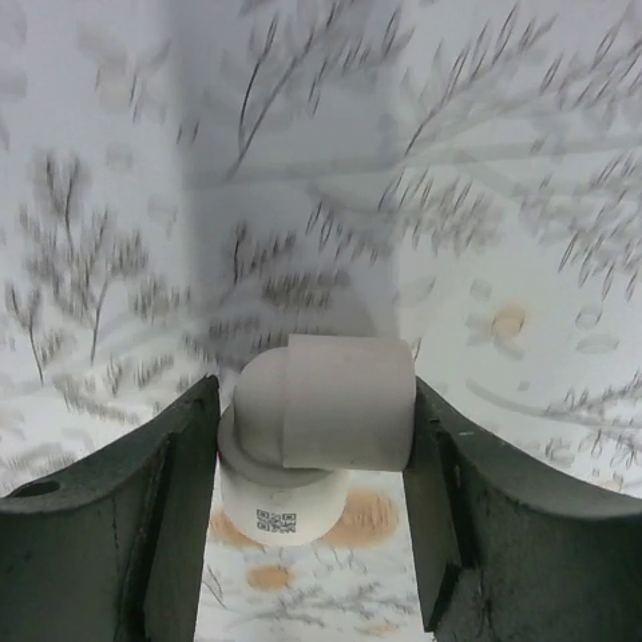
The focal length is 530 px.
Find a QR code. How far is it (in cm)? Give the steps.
Location: (273, 522)
Endpoints: (257, 520), (294, 524)
Size in pixels = √((294 - 257)² + (524 - 520)²) = 37 px
Actual size ≈ 1.0 cm
Distance = focal length · actual size / size in pixels = 530 · 1.0 / 37 = 14.3 cm
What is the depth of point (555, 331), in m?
0.149
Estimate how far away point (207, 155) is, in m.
0.123
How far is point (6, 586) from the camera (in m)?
0.050
